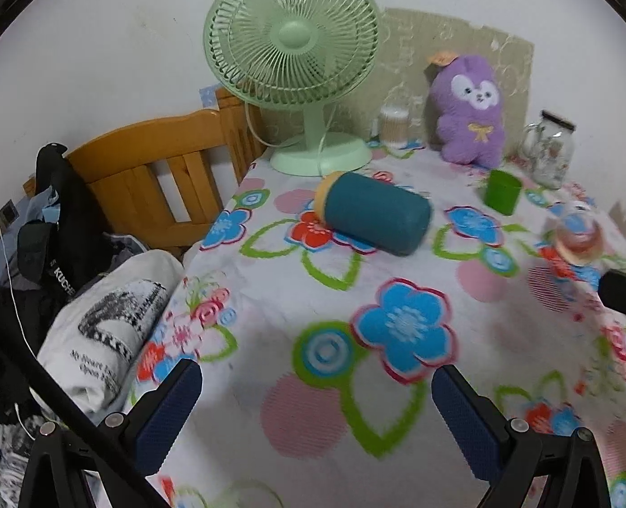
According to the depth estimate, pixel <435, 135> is 19.5 in from the camera.
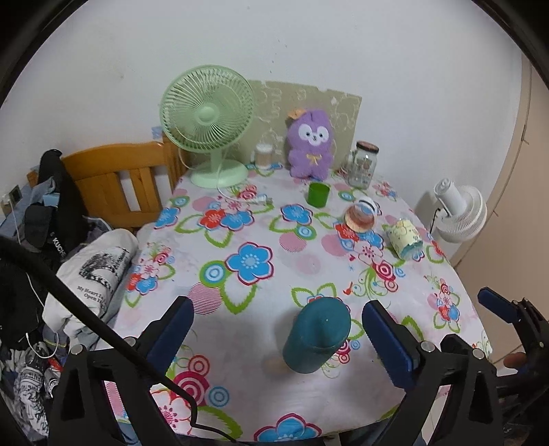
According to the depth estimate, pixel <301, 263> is 14.9 in from the camera.
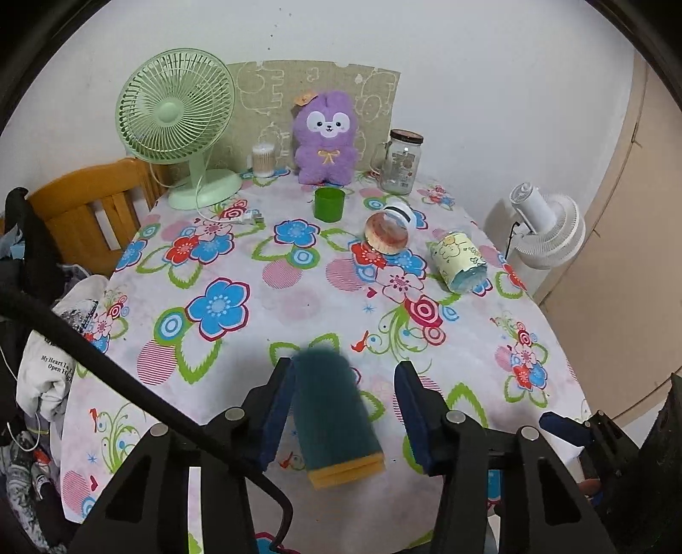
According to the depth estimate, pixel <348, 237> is 16.4 in from the camera.
